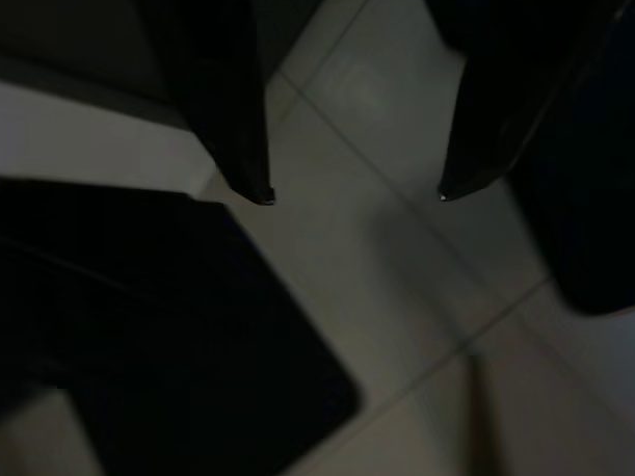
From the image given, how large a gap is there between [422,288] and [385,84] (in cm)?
41.7

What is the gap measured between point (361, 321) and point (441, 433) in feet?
0.87

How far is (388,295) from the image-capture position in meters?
0.85

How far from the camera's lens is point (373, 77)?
0.85 metres

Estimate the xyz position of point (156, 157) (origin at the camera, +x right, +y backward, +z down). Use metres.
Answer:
(-0.336, -0.872, -0.168)

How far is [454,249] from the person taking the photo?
78.5cm

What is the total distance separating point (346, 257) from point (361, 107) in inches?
12.40

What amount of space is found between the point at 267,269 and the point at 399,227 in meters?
0.34

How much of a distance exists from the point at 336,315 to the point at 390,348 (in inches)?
5.36

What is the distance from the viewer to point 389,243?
2.774 ft

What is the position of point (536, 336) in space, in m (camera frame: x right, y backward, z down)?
(0.376, -0.695, 0.168)

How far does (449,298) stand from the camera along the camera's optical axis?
0.79 metres

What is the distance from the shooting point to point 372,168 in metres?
0.86

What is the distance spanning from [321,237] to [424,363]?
33.9 centimetres

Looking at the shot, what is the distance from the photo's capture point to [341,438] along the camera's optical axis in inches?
35.51

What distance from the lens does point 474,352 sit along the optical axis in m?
0.76

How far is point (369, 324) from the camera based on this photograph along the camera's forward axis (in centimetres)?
86.5

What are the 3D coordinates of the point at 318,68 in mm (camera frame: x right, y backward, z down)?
(3, -910, -371)
